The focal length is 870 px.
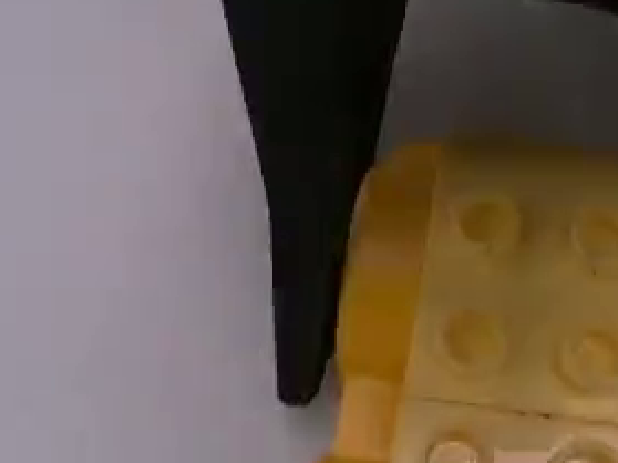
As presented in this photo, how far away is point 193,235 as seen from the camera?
0.511ft

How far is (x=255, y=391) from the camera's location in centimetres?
14.4

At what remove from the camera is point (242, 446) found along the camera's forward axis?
0.462ft

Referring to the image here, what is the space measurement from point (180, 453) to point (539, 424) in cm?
6.3

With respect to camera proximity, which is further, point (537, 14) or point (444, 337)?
point (537, 14)

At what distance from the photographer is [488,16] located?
0.169 metres

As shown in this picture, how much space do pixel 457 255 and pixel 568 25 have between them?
0.266ft

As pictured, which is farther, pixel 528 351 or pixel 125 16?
pixel 125 16

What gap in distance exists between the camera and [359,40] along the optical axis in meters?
0.105

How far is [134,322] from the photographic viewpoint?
15.1 cm

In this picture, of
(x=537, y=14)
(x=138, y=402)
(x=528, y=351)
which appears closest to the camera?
(x=528, y=351)

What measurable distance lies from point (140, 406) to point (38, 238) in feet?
0.117

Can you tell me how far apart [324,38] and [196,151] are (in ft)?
0.214

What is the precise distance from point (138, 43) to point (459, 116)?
0.206ft

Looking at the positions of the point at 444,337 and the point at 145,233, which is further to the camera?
the point at 145,233

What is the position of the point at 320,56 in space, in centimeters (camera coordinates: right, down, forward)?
(0.2, -2.0, 10.3)

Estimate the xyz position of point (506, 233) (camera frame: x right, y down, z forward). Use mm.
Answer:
(25, 0, 108)

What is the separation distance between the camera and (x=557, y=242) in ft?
0.352

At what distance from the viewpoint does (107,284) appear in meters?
0.154

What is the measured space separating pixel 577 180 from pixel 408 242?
24 mm

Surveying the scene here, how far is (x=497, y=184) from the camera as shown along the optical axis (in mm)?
110

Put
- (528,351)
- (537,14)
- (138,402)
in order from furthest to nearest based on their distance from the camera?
(537,14) → (138,402) → (528,351)

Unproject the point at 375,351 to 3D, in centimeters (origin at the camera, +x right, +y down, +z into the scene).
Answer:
(0.9, 1.5, 10.9)
